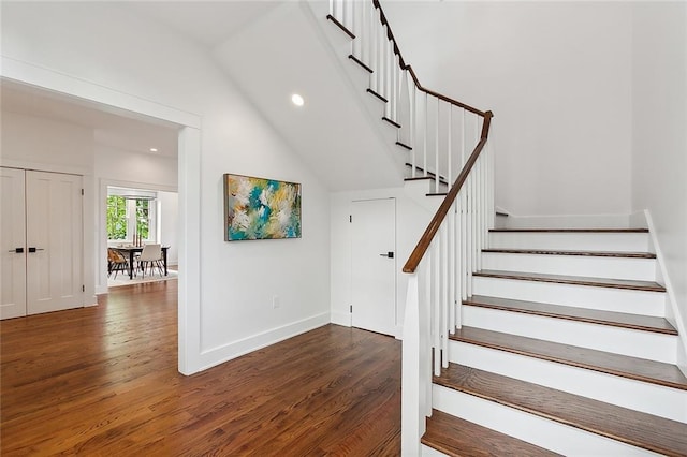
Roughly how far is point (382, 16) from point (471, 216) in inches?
85.1

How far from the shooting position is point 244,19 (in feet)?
8.65

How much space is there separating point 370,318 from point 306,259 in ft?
3.69

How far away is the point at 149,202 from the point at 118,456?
35.8 feet

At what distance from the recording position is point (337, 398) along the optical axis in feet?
8.09

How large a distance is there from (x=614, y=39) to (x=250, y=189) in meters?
4.02

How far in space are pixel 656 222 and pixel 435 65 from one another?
3.08 m

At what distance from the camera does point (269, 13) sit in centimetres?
252

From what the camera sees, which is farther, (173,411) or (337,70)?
(337,70)

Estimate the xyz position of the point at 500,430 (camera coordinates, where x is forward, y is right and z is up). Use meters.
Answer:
(1.67, 0.83, -1.06)

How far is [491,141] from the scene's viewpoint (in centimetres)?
293

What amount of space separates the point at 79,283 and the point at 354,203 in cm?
468

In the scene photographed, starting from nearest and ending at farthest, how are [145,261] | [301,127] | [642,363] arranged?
[642,363], [301,127], [145,261]

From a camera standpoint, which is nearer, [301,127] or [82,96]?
[82,96]

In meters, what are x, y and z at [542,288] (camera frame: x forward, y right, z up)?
(2.24, 1.40, -0.42)

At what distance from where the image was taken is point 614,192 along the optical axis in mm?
3326

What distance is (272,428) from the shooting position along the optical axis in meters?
2.11

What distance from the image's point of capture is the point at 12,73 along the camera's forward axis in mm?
1944

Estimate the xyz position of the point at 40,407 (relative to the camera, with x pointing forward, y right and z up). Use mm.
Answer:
(2334, -2225, -1311)

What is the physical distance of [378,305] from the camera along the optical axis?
4016mm

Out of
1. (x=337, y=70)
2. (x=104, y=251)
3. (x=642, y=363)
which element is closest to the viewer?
(x=642, y=363)

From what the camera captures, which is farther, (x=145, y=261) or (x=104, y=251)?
(x=145, y=261)

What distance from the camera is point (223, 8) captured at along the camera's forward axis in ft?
8.25
